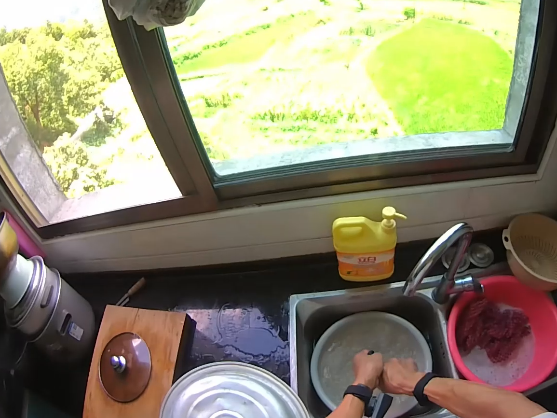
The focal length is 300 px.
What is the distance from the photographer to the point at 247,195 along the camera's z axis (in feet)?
2.394

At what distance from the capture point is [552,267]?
1.932ft

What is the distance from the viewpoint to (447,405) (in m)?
0.346

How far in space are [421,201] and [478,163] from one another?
0.182m

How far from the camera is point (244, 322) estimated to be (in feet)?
2.552

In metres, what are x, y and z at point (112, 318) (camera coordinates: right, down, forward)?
(-0.576, 0.352, 0.832)

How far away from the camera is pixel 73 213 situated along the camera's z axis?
996 mm

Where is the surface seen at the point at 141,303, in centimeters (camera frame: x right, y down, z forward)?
(-47.7, 30.7, 88.6)

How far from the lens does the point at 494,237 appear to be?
2.265 ft

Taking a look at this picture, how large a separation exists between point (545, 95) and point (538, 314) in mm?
613

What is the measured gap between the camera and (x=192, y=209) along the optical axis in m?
0.742

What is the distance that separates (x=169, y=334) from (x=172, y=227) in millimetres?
307

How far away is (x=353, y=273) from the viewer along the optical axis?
742 millimetres

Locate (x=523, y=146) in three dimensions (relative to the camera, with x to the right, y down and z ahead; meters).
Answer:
(0.603, -0.165, 0.539)

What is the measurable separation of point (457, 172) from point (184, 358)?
35.10 inches

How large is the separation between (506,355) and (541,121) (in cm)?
64.6

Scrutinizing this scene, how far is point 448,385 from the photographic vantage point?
1.225 feet
